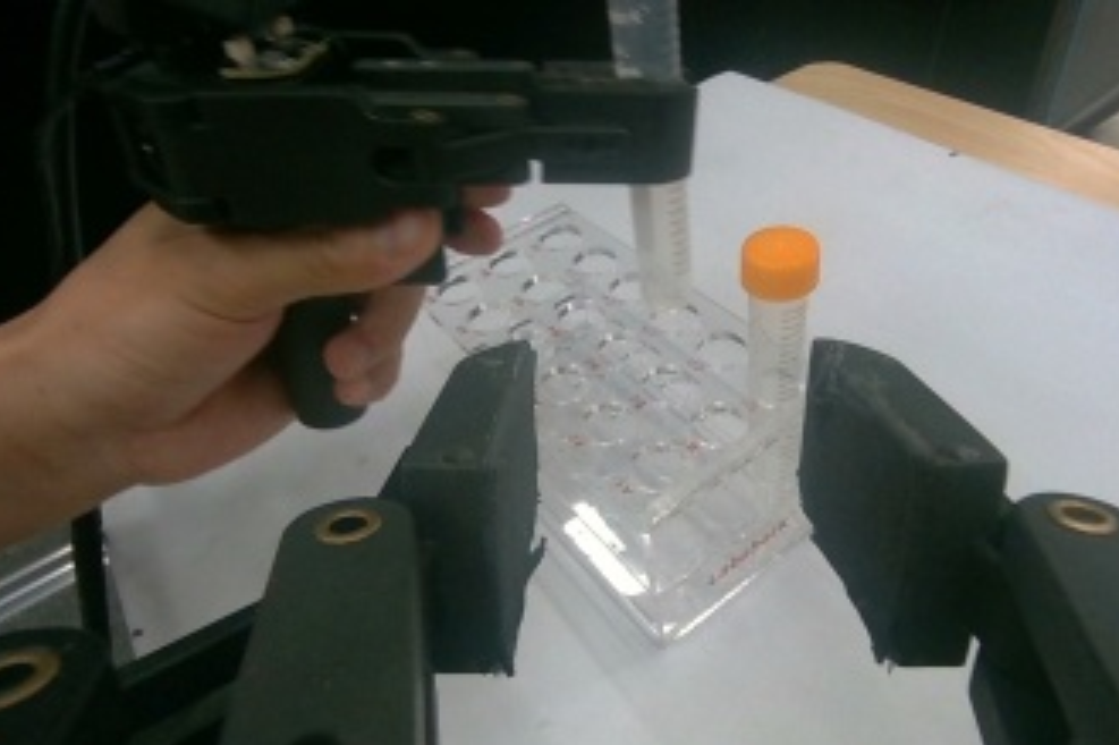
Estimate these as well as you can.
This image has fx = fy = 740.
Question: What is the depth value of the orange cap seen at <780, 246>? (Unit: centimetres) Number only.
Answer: 19.5

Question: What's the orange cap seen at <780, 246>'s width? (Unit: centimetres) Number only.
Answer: 1.9

